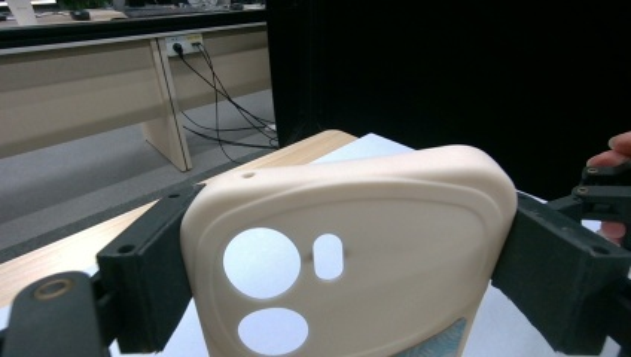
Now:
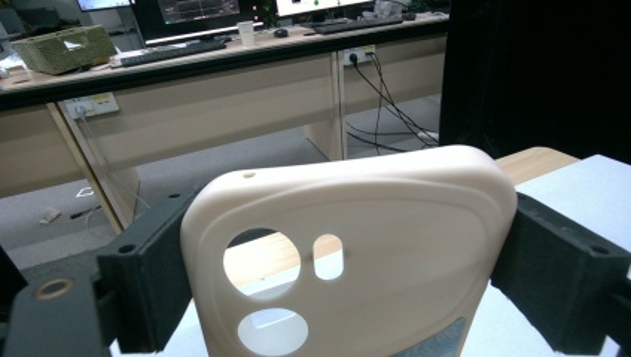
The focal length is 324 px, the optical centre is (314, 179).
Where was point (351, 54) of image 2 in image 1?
[175, 43]
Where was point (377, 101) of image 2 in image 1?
[212, 96]
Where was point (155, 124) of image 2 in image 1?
out of view
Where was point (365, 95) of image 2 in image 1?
[198, 90]
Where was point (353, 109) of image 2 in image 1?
[188, 105]
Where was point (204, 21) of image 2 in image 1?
out of view
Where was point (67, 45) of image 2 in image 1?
out of view
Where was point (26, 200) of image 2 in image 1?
out of view
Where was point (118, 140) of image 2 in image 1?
out of view
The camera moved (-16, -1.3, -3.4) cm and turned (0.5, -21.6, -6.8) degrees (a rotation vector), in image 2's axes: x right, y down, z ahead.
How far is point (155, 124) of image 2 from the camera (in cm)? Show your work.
Same point in image 1: out of view, so can't triangulate
Estimated depth ≈ 147.1 cm
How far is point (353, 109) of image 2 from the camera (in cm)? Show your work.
Same point in image 1: (188, 105)
Lens distortion: small
With the camera's turn undone = (188, 105) rotated by (-0.5, 21.6, 6.8) degrees = (324, 106)
Parallax in x = 324 - 353 = -29 px
Pixels from centre = 324 - 314 = 10 px
Depth = (focal length * move right - pixels from centre * move ahead) / parallax = (324 * (-16) - 10 * (-3.4)) / (-29) = (-5184 - (-34)) / (-29) = -5150 / (-29) = 177.6 cm
